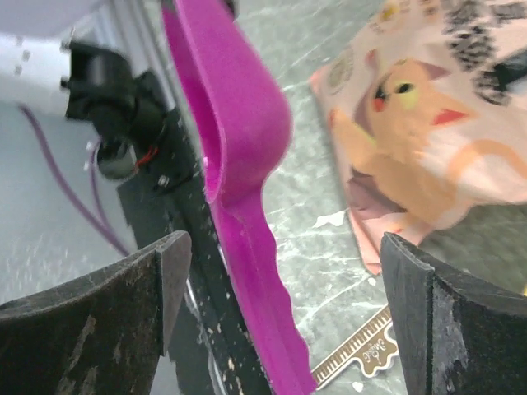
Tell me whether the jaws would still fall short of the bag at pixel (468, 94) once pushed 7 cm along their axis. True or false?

True.

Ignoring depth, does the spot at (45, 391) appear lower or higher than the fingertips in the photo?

Lower.

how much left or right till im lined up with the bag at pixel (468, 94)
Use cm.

Right 12.9 cm.

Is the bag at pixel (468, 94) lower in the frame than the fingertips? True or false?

False.

